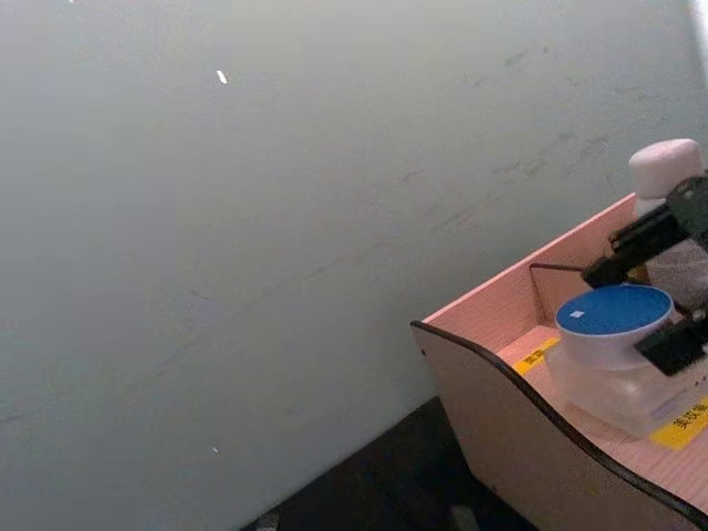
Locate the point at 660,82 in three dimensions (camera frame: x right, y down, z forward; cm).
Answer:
(35.2, -20.4, 49.8)

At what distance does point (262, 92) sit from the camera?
353mm

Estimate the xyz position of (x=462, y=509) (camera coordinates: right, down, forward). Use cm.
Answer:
(8.3, 19.4, 33.5)

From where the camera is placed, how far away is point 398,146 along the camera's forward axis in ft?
1.313

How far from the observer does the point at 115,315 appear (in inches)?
13.52

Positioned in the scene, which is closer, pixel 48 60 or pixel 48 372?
pixel 48 60

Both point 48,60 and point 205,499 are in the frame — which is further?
point 205,499

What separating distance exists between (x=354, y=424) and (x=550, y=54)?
0.422 m

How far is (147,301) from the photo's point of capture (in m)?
0.350

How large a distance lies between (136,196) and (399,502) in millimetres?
328

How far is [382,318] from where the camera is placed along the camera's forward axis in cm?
42.2

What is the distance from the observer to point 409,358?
44.1 centimetres

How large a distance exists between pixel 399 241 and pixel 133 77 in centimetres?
25.7

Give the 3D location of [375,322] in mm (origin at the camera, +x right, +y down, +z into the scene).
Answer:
(19, 61, 421)

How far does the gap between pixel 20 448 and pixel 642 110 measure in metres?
0.688

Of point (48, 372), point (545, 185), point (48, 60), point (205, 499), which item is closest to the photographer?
point (48, 60)

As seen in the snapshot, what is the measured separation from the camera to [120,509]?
0.369m

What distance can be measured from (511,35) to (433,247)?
8.65 inches

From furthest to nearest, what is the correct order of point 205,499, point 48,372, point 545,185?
1. point 545,185
2. point 205,499
3. point 48,372

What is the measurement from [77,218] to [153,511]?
260mm

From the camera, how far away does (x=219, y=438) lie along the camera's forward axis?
1.273ft

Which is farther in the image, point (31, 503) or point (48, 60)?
point (31, 503)

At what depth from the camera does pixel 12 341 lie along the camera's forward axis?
12.69 inches
